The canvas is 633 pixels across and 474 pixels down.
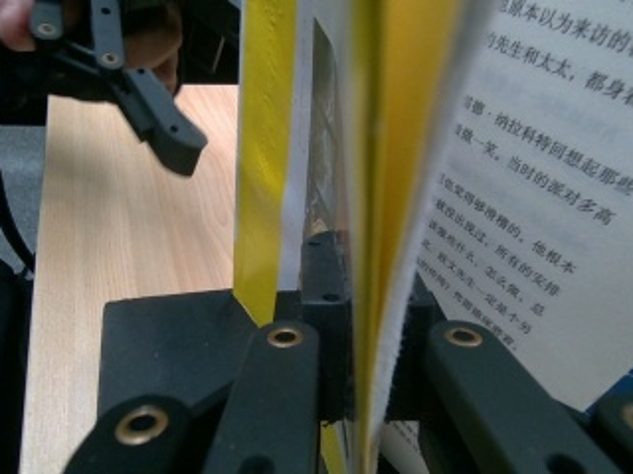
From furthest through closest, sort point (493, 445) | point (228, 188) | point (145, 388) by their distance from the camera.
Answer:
1. point (228, 188)
2. point (145, 388)
3. point (493, 445)

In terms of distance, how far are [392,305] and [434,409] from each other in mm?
20

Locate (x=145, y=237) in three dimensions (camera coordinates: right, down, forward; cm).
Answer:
(-12.2, 0.1, 30.4)

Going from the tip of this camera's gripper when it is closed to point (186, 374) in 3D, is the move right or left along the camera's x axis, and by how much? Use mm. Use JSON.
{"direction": "left", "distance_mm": 66}

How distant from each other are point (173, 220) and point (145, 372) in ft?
0.518

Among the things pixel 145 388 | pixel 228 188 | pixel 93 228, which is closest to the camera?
pixel 145 388

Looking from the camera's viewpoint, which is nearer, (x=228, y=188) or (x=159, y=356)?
(x=159, y=356)

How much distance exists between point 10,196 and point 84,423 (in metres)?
1.283

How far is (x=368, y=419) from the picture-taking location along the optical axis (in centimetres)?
7.4

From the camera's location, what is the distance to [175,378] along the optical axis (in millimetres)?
188

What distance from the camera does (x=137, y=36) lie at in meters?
0.201

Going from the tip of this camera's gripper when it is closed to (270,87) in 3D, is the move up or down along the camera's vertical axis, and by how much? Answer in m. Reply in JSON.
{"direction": "up", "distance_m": 0.057}

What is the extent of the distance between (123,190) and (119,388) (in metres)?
0.200

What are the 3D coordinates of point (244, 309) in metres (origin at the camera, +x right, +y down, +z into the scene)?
(-0.038, 0.038, 0.224)

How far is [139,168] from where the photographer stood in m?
0.365

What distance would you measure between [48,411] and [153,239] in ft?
0.427

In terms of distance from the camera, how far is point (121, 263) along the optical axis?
0.925 feet

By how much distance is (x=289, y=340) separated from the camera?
0.070 metres

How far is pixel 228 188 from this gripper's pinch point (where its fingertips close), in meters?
0.273

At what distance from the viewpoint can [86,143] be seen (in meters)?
0.379

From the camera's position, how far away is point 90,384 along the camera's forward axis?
0.217 meters

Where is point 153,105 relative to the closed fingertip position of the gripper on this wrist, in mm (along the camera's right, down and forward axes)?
(-69, -56, 48)

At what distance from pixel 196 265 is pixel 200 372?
11.2cm

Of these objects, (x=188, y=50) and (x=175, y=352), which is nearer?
(x=175, y=352)

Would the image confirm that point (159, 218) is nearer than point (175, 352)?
No

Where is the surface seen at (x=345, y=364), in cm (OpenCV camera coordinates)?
(0.5, 2.3, 7.9)

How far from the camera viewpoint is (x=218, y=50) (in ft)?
0.767
